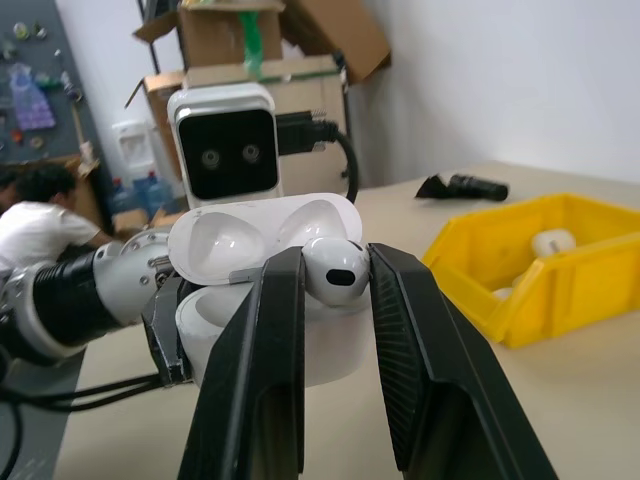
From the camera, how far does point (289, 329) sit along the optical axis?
2.54 inches

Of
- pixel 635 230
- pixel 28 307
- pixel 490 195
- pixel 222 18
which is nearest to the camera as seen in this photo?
pixel 28 307

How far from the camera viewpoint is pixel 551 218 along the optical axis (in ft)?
1.370

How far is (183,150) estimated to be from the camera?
0.159 meters

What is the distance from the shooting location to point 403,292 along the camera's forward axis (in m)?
0.073

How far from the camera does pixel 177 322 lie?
104 mm

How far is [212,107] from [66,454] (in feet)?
0.854

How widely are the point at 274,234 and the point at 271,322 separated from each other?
0.075m

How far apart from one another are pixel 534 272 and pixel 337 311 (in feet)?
0.809

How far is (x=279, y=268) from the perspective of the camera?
8.1 cm

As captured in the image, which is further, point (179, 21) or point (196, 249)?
point (179, 21)

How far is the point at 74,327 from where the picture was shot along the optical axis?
25.2cm

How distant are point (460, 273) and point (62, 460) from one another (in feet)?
1.094

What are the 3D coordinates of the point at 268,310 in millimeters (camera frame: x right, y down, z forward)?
(-8, 12, 68)

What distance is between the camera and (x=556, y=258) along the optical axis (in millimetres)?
291

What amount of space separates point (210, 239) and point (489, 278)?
351 millimetres

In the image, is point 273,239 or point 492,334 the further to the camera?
point 492,334

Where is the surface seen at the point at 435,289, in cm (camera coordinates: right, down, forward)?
(2.3, 0.9, 7.4)

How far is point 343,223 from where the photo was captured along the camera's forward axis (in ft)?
0.385

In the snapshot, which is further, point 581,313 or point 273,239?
point 581,313

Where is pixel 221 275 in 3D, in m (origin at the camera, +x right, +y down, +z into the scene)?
(-0.030, 0.012, 0.130)

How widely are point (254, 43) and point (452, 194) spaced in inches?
23.63

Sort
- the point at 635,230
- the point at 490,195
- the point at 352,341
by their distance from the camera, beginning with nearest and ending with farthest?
the point at 352,341 → the point at 635,230 → the point at 490,195
